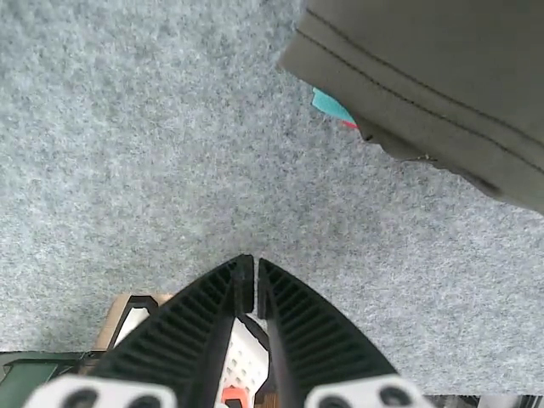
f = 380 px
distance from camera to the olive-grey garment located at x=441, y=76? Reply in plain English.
Roughly 12.6 centimeters.
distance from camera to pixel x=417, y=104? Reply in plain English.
Roughly 12.9 centimeters.
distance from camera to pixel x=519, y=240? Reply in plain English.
Roughly 21.8 centimeters.
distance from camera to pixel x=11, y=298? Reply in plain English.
Roughly 25.3 centimeters.
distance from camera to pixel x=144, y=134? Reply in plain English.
Roughly 19.8 centimeters.
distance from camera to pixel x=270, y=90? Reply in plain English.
Roughly 18.5 centimeters.
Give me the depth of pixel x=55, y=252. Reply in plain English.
Somewhere near 23.5 centimeters.
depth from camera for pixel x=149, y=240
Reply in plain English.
I'd estimate 22.7 centimeters.
